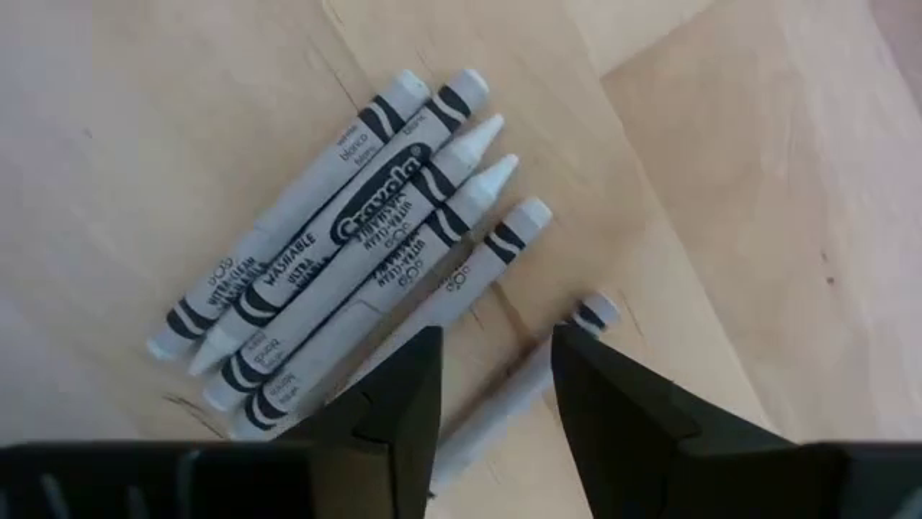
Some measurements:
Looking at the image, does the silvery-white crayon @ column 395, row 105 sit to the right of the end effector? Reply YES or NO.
NO.
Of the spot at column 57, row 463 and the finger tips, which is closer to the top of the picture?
The finger tips.
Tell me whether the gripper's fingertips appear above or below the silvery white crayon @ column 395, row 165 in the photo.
Below.
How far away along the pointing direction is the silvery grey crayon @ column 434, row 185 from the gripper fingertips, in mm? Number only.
6
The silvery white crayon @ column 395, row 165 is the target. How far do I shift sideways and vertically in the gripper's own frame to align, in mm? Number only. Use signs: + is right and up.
(-24, 40)
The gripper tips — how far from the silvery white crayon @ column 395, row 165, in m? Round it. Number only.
0.05
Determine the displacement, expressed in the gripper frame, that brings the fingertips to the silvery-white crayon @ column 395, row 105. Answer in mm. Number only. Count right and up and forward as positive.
(-24, 52, 8)
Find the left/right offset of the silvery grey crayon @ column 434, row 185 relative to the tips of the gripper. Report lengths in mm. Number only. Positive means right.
-16
